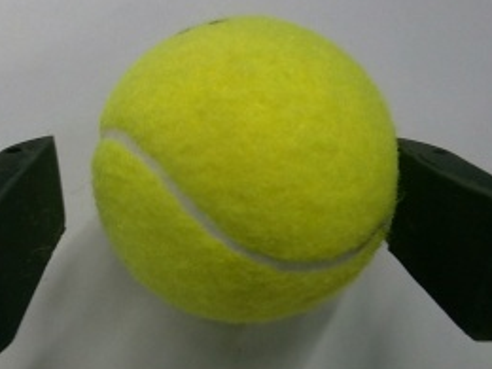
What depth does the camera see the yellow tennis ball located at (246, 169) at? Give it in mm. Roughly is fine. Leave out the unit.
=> 63
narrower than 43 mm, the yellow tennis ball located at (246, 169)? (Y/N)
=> N
